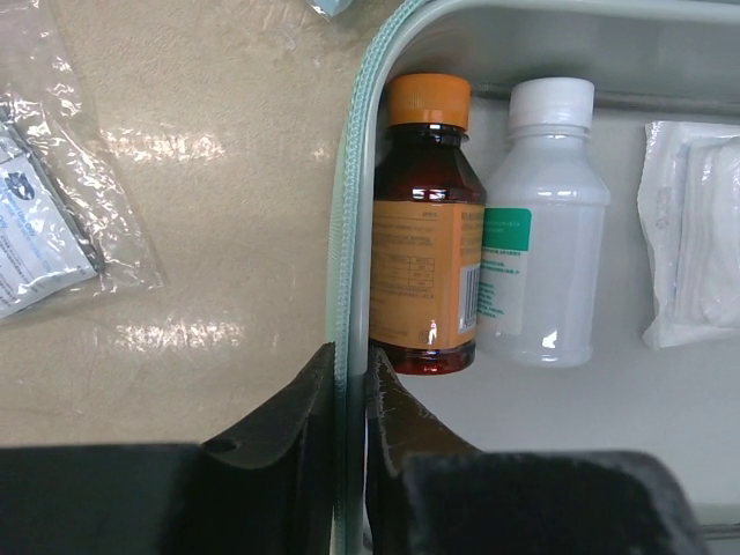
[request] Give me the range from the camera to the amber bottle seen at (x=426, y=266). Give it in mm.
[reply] Depth: 148 mm.
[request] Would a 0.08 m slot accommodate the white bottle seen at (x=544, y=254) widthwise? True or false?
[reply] true
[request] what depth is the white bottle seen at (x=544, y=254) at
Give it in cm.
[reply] I'd estimate 15 cm.
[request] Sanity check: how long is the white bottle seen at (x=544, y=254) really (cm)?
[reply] Maybe 10 cm.
